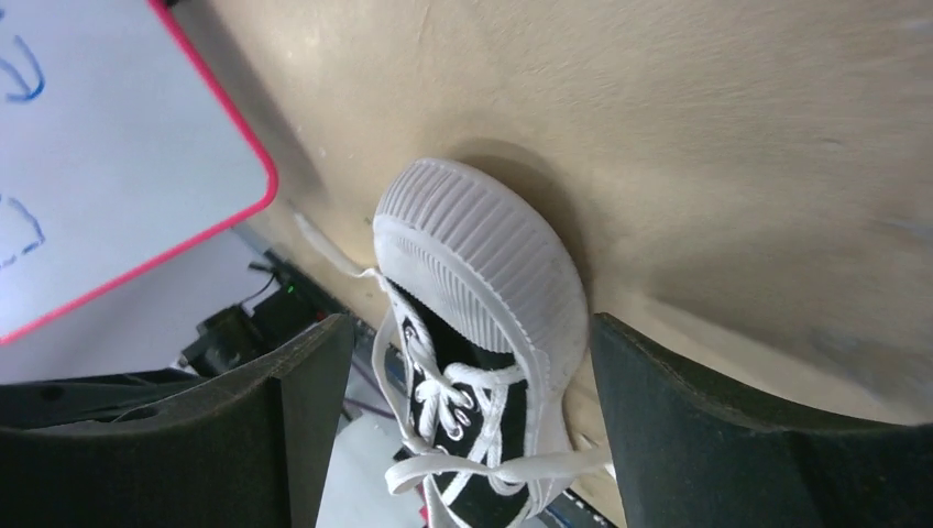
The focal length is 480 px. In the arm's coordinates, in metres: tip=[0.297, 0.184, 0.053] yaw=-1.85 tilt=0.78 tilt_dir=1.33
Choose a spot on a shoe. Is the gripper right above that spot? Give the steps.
Shoe: at (478, 277)
Spot straight below the gripper: (480, 311)
Offset right in the picture ≈ -0.004 m
Offset up in the picture ≈ 0.012 m
Picture right, in the arm's axes = (cos(yaw), sin(yaw)) = (cos(-1.85), sin(-1.85)) = (-0.276, -0.961)
Picture up, in the arm's axes = (-sin(yaw), cos(yaw)) = (0.961, -0.276)
Move = offset right · picture right + offset up · picture up = -0.004 · (-0.276, -0.961) + 0.012 · (0.961, -0.276) = (0.013, 0.001) m
New position = tip + move = (0.297, 0.184) + (0.013, 0.001) = (0.310, 0.185) m
Distance to move = √(0.013² + 0.001²) = 0.013 m
Lined up (within 0.02 m)? 0.013 < 0.02, so yes
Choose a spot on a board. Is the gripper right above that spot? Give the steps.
Board: at (138, 169)
Spot straight below the gripper: (480, 311)
Offset right in the picture ≈ -0.257 m
Offset up in the picture ≈ -0.069 m (measured in the arm's xy plane; from this camera angle, the point appears above the landing spot)
Picture right, in the arm's axes = (cos(yaw), sin(yaw)) = (cos(-1.85), sin(-1.85)) = (-0.276, -0.961)
Picture up, in the arm's axes = (-sin(yaw), cos(yaw)) = (0.961, -0.276)
Move = offset right · picture right + offset up · picture up = -0.257 · (-0.276, -0.961) + (-0.069) · (0.961, -0.276) = (0.005, 0.266) m
New position = tip + move = (0.297, 0.184) + (0.005, 0.266) = (0.302, 0.450) m
Distance to move = √(0.005² + 0.266²) = 0.266 m
Lined up (within 0.02 m)? 0.266 ≥ 0.02, so no
